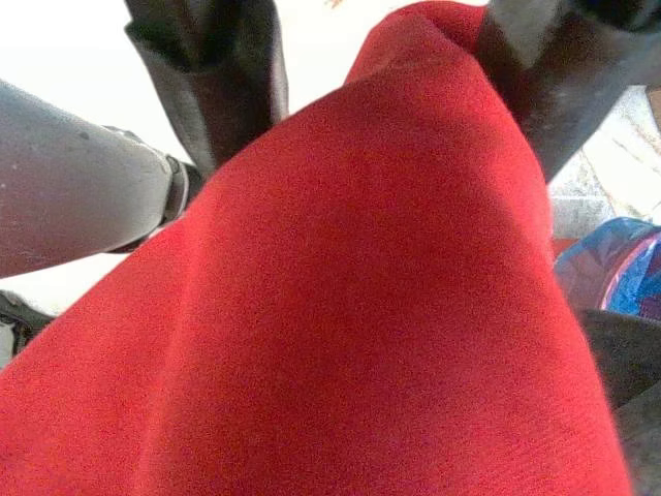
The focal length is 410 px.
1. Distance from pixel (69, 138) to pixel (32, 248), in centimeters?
4.2 centimeters
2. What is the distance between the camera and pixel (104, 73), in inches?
22.5 inches
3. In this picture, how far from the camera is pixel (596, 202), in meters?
0.821 meters
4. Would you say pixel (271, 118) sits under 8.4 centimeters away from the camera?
Yes
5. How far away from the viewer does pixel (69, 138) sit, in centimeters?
14.9 centimeters
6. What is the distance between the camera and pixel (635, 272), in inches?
22.0 inches
